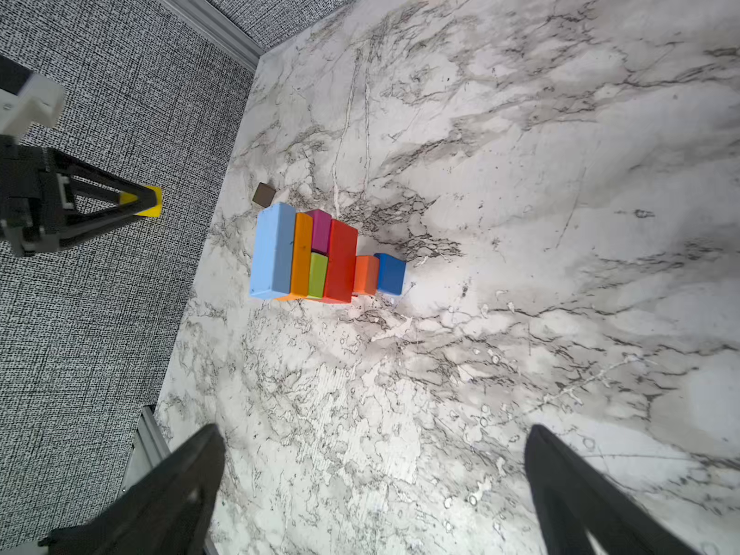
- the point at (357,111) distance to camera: 37.6 cm
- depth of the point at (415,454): 24.3 cm
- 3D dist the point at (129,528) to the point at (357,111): 39.4 cm
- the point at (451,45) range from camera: 29.6 cm
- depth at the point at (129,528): 6.3 cm
